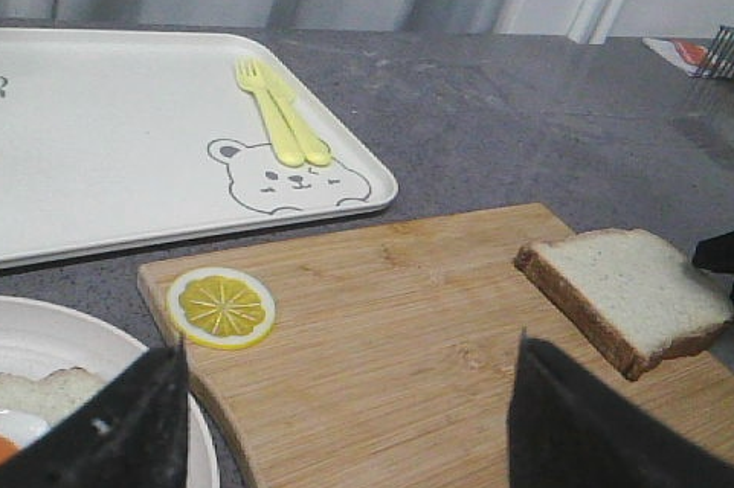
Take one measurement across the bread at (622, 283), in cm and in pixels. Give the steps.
True size ≈ 10.7 cm
Endpoints: (574, 235), (693, 353)
Size in pixels = √((693 − 574)² + (353 − 235)²) = 168 px
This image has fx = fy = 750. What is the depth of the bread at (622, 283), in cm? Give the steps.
Distance from the camera = focal length × true size / size in pixels = 750 × 10.7 / 168 = 47.8 cm
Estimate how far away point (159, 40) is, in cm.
65.2
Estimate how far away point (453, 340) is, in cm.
43.1
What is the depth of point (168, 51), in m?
0.655
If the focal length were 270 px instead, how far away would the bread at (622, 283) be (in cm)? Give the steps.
Distance from the camera = focal length × true size / size in pixels = 270 × 10.7 / 168 = 17.2 cm
